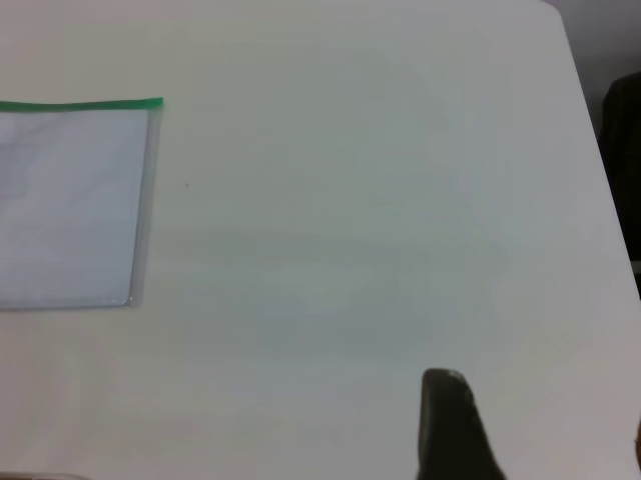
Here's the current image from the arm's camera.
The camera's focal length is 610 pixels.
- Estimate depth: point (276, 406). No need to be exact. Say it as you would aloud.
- Seventeen inches
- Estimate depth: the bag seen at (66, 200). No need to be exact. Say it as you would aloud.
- Twenty-one inches
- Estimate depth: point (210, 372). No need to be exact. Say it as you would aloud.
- Eighteen inches
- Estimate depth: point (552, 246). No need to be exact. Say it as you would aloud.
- Twenty inches
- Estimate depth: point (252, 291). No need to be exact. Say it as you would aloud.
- Nineteen inches
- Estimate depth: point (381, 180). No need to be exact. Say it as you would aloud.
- Twenty-one inches
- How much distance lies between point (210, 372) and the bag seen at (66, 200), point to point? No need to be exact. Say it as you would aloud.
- Eight inches
